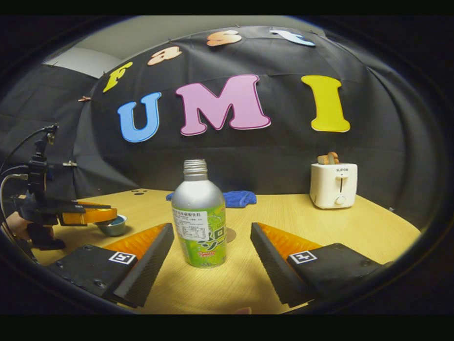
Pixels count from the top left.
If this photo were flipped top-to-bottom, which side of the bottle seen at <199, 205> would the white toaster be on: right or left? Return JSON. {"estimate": "right"}
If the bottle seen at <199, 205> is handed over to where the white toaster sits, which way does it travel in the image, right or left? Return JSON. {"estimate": "right"}
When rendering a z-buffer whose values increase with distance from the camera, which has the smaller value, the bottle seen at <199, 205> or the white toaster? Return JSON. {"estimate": "the bottle"}
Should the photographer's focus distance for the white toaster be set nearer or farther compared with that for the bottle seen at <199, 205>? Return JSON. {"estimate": "farther"}
